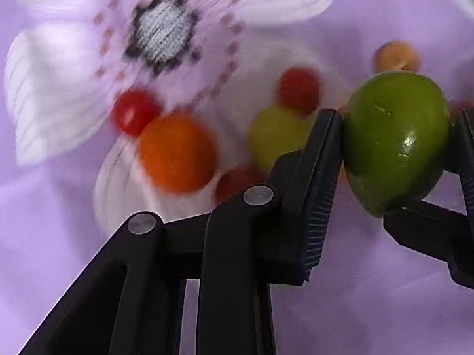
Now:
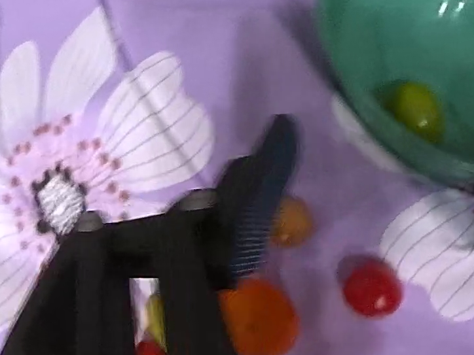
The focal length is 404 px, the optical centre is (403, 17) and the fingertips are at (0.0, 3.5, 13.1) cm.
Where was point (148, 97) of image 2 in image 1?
out of view
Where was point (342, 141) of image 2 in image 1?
[448, 4]
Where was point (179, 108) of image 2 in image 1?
out of view
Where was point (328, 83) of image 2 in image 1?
out of view
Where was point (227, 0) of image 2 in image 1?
out of view
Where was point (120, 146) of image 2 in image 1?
out of view
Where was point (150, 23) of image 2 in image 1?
out of view
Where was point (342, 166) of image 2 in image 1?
[448, 22]
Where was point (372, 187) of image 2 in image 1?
[473, 41]
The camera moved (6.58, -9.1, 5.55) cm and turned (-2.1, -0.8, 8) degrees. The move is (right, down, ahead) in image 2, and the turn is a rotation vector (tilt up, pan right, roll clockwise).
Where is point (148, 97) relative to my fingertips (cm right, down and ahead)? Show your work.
Match in image 1: out of view, so can't triangulate
Estimated depth ~ 19.5 cm
Right of the camera ~ -14.6 cm
Down from the camera ~ 4.6 cm
From the fingertips = (right, down, depth) - fingertips = (-14.6, 4.6, 19.5) - (0.0, 3.5, 13.1) = (-14.6, 1.1, 6.4) cm
Between the fingers? no
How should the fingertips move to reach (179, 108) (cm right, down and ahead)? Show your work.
Match in image 1: out of view, so can't triangulate
Estimated depth ~ 20.1 cm
Right of the camera ~ -12.8 cm
Down from the camera ~ 5.2 cm
From the fingertips = (right, down, depth) - fingertips = (-12.8, 5.2, 20.1) - (0.0, 3.5, 13.1) = (-12.8, 1.7, 7.0) cm
Between the fingers? no
